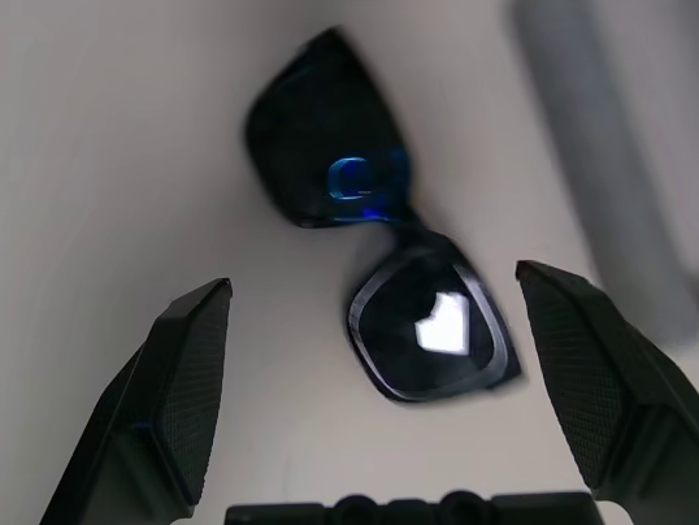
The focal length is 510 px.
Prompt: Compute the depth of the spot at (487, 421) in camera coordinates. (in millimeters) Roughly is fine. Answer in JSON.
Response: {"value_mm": 212}

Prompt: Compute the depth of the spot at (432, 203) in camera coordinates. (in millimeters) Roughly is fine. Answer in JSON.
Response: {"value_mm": 211}

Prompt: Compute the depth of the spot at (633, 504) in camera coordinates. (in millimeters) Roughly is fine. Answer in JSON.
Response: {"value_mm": 84}

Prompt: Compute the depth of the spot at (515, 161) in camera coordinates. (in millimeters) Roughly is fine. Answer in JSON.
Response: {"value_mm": 223}

